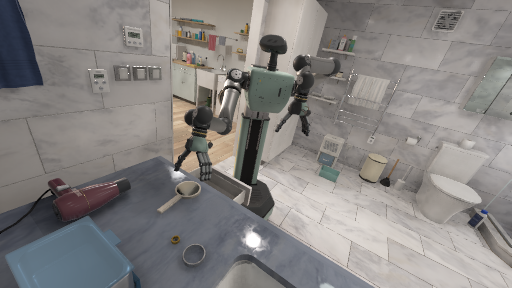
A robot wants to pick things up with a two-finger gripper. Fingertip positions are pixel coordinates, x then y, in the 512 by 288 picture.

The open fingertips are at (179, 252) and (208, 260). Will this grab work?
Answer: Yes

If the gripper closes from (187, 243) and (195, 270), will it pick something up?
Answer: Yes

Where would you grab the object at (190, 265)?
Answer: [[177, 258], [209, 254]]

